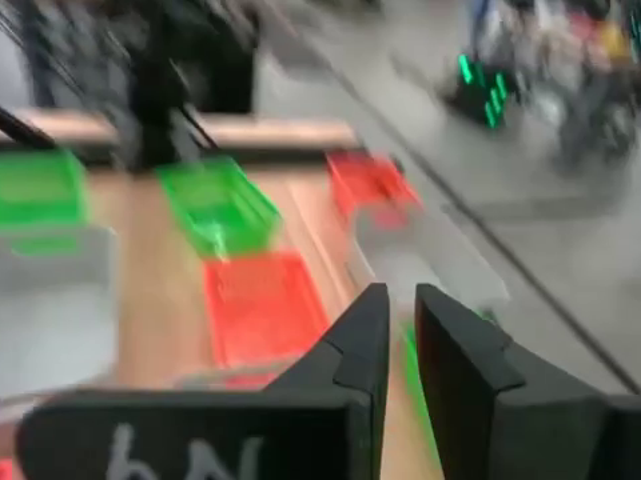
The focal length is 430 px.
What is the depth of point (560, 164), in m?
2.889
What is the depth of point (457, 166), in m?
2.500
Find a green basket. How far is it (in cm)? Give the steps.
Position in the image: (227, 215)
Edges: (179, 222), (258, 189)
Size in the image = √((258 - 179)² + (222 - 189)²) = 86 px
Actual size ≈ 11.5 cm
Distance = focal length · actual size / size in the image = 430 · 11.5 / 86 = 57.5 cm
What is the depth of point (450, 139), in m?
2.779
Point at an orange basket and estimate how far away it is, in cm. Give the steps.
Position in the image: (269, 322)
Edges: (209, 316), (319, 302)
Size in the image = √((319 - 209)² + (316 - 302)²) = 111 px
Actual size ≈ 12.4 cm
Distance = focal length · actual size / size in the image = 430 · 12.4 / 111 = 48.0 cm
